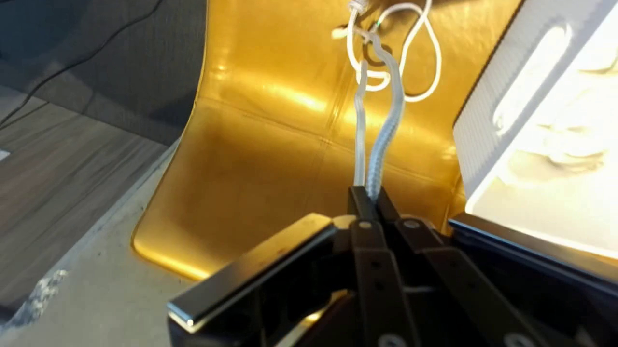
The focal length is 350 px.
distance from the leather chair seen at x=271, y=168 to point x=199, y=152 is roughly 10.2 cm
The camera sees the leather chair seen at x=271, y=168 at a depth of 51.2 cm.
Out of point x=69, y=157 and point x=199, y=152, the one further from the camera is point x=69, y=157.
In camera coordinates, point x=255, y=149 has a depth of 52.3 cm.
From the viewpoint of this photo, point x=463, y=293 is 8.4 cm away.
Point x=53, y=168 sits 137.6 cm from the camera.
